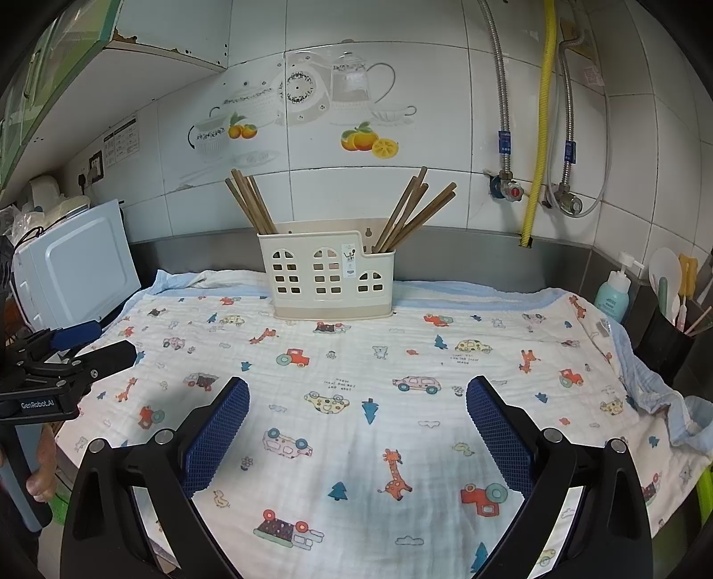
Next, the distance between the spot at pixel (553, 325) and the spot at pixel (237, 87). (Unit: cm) The distance from the spot at pixel (553, 325) to the spot at pixel (237, 87) is 72.9 cm.
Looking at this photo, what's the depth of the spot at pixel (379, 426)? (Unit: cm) The spot at pixel (379, 426) appears at a camera distance of 26.0 cm.
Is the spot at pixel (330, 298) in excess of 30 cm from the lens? yes
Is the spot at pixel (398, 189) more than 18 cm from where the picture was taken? yes
